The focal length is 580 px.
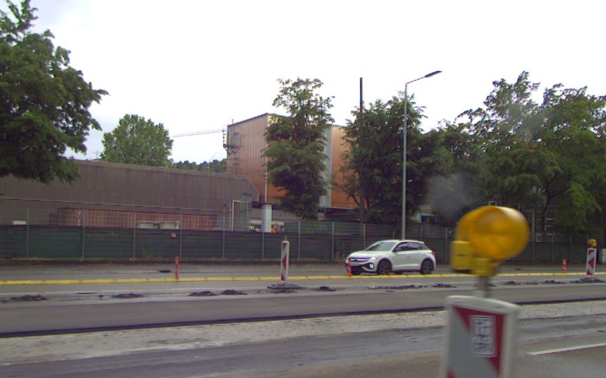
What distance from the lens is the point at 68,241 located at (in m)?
25.1

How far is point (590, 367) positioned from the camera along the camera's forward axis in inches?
294

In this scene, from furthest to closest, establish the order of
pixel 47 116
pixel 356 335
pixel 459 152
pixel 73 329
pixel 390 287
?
pixel 459 152, pixel 47 116, pixel 390 287, pixel 356 335, pixel 73 329

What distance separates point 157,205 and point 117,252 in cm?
2307

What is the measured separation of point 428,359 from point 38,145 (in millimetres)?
21678

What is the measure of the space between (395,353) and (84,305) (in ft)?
18.5

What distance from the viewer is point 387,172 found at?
133 feet

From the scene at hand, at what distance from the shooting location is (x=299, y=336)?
28.3 ft

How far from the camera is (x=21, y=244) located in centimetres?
2378

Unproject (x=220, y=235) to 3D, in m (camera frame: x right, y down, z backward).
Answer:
(-4.39, 2.34, -30.02)

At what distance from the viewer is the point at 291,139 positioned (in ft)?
118

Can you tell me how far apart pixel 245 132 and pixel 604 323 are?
4940 cm

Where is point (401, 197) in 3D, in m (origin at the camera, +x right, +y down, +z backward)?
(6.04, 0.56, -37.48)

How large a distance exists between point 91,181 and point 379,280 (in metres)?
34.0

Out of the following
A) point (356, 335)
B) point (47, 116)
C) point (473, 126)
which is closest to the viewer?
point (356, 335)

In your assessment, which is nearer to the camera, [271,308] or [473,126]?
[271,308]

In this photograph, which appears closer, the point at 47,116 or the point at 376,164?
the point at 47,116

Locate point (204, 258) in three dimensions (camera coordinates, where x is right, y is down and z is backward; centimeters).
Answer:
(-511, 344, -2918)

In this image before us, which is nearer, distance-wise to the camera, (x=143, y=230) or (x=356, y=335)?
(x=356, y=335)

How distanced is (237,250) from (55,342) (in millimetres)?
23409

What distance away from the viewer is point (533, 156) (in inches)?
1722

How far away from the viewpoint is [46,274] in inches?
699

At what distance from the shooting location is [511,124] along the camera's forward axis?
5143 cm
